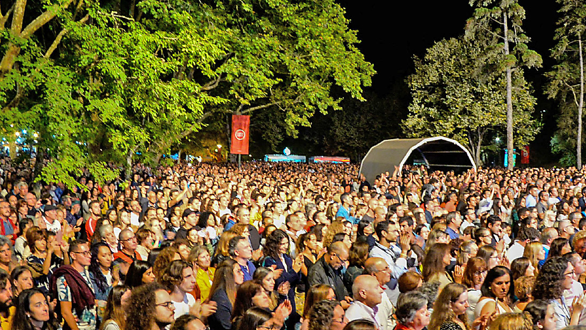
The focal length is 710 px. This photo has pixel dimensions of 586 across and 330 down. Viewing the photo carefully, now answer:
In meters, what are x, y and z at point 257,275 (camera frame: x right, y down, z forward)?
(-0.29, 0.90, 5.72)

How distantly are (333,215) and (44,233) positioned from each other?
625cm

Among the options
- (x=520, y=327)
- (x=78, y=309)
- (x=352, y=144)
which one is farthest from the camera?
(x=352, y=144)

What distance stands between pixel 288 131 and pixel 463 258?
21.5 meters

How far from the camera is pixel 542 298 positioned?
5.55 metres

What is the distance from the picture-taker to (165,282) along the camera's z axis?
5.67 metres

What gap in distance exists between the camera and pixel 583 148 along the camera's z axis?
4750 cm

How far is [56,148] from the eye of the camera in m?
14.7

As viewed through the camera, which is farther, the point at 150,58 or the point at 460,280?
the point at 150,58

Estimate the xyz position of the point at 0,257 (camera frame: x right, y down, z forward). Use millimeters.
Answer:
(-2950, 930, 7100)

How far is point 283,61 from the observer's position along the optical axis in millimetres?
23519

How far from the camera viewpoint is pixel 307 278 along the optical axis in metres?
7.34

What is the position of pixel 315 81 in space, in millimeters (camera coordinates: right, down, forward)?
(805, -3055, 25864)

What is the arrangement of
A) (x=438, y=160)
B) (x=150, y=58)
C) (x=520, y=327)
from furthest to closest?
1. (x=438, y=160)
2. (x=150, y=58)
3. (x=520, y=327)

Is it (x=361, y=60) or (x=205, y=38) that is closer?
(x=205, y=38)

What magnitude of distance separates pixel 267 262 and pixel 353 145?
49822 mm

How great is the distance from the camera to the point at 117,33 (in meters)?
15.3

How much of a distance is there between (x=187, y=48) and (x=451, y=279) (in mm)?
10593

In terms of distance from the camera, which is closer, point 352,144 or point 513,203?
point 513,203

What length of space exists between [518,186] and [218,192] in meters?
8.87

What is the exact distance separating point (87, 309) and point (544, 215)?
8.68m

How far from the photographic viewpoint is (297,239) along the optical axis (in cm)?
896

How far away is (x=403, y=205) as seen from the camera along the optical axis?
1310 centimetres
